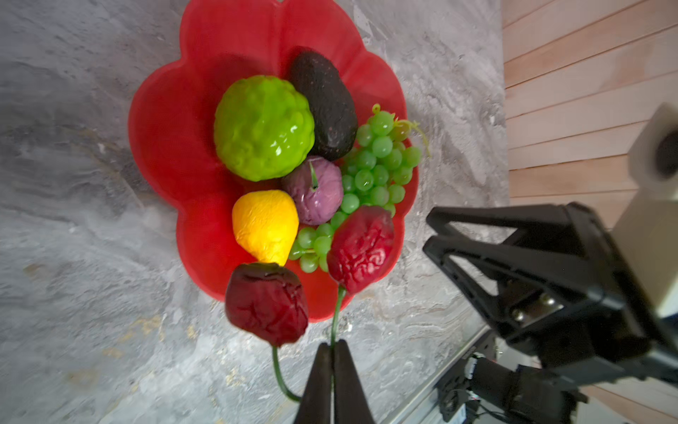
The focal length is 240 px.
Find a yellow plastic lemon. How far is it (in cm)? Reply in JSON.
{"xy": [265, 211], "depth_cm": 17.5}
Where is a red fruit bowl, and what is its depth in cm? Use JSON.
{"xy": [241, 39], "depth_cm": 18.1}
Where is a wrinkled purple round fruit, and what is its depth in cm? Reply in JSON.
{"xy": [311, 183], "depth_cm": 19.3}
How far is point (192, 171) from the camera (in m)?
0.172
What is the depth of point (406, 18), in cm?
33.6
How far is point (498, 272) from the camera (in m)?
0.177
